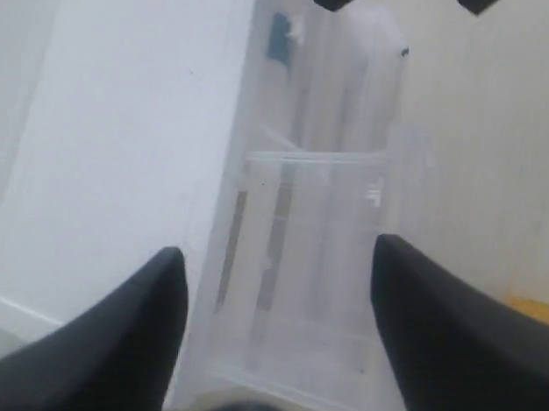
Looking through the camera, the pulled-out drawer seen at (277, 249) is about 36.8cm away.
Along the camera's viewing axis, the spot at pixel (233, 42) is 31.0cm out.
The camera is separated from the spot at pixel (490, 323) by 7.6cm.
